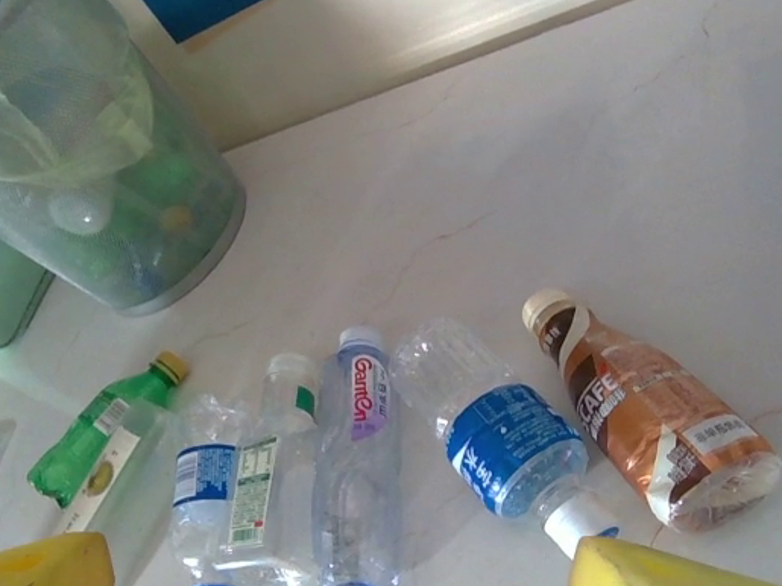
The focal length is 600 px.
Measuring horizontal pixel position from the image's left edge, is the blue-labelled bottle located at 512,444 farther from that edge than the brown bottle located at 647,410?
a) no
b) yes
Answer: a) no
Quick one, camera's view: which side of the green bottle located at 100,436 is farther from the gripper, left or right?
a) right
b) left
Answer: b) left
Taking error as where the robot ended minus where it should be, in image x increasing rightward: if it should be at the blue-labelled bottle located at 512,444 but ended at the green bottle located at 100,436, is the error negative or positive?
a) positive
b) negative
Answer: b) negative
Someone who gets it wrong says the brown bottle located at 647,410 is on which side of the gripper in the camera view, right or left?
a) right
b) left
Answer: b) left
